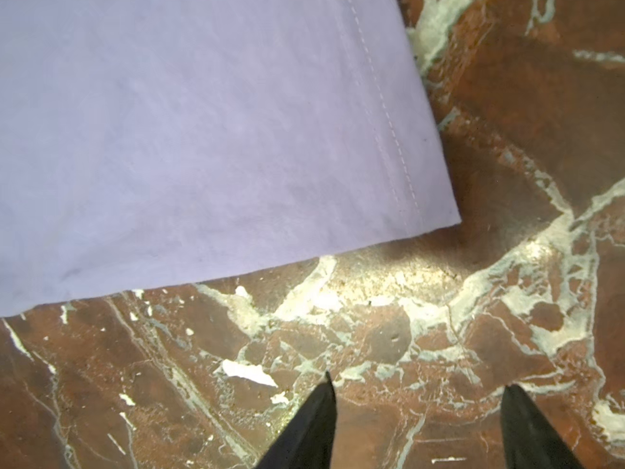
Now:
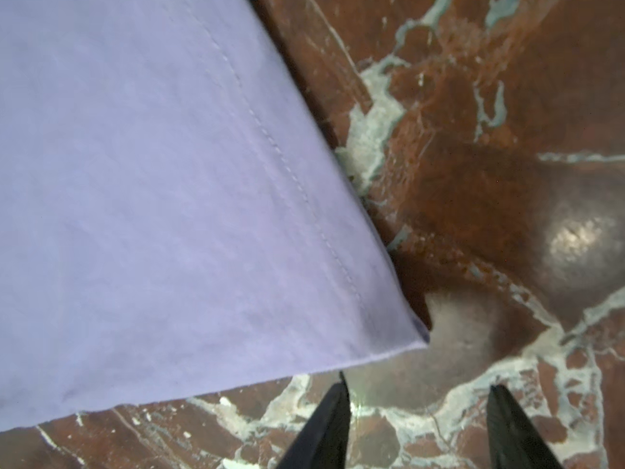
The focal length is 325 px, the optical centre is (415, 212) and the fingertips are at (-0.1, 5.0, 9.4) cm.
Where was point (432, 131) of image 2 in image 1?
[492, 22]
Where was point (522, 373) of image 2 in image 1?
[534, 259]
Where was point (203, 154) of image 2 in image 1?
[281, 19]
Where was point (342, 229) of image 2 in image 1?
[402, 100]
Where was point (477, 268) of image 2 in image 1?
[510, 153]
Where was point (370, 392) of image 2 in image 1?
[391, 280]
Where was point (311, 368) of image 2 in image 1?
[344, 246]
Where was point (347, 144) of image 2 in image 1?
[417, 26]
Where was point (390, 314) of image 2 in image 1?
[432, 189]
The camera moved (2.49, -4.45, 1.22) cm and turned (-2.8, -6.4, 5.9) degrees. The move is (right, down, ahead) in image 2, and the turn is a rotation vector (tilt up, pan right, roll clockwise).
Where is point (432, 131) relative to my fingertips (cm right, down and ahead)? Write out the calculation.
Same point in image 1: (492, 22)
Lens distortion: small
With the camera's turn undone = (492, 22) rotated by (2.8, 6.4, -5.9) degrees = (512, -16)
Parallax in y = -16 - 131 = -147 px
Pixels from centre = -16 - 212 = -228 px
Depth = (focal length * move down - pixels from centre * move ahead) / parallax = (325 * (-4.45) - (-228) * 1.22) / (-147) = (-1446.25 - (-278.16)) / (-147) = -1168.09 / (-147) = 7.9 cm
Right of the camera = (x - centre x) * depth / focal length = (432 - 415) * 7.9 / 325 = 0.4 cm
Down from the camera = (y - centre y) * depth / focal length = (131 - 212) * 7.9 / 325 = -2.0 cm
Offset = (right, down, depth) - fingertips = (0.4, -2.0, 7.9) - (-0.1, 5.0, 9.4) = (0.5, -7.0, -1.5) cm
Would the fingertips close on that exact spot? no
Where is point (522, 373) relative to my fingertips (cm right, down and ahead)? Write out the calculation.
Same point in image 1: (534, 259)
Lens distortion: small
With the camera's turn undone = (534, 259) rotated by (2.8, 6.4, -5.9) degrees = (580, 230)
Parallax in y = 230 - 373 = -143 px
Pixels from centre = 230 - 212 = 18 px
Depth = (focal length * move down - pixels from centre * move ahead) / parallax = (325 * (-4.45) - 18 * 1.22) / (-143) = (-1446.25 - 21.96) / (-143) = -1468.21 / (-143) = 10.3 cm
Right of the camera: about 3.4 cm
Down from the camera: about 4.8 cm
Offset = (right, down, depth) - fingertips = (3.4, 4.8, 10.3) - (-0.1, 5.0, 9.4) = (3.5, -0.2, 0.9) cm
Would the fingertips close on that exact spot? maybe
